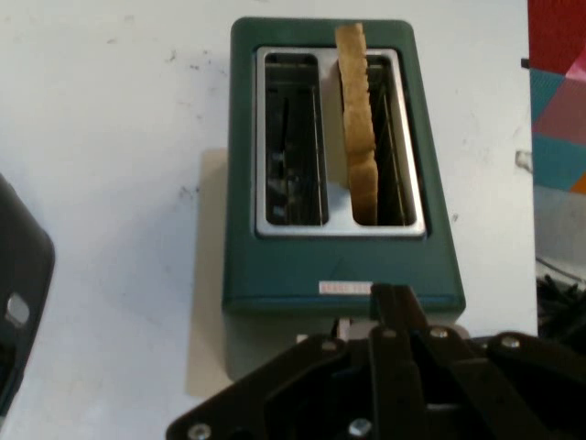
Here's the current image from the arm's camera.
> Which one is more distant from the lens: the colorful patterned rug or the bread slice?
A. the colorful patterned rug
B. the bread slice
A
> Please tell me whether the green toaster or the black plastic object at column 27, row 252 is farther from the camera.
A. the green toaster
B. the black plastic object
B
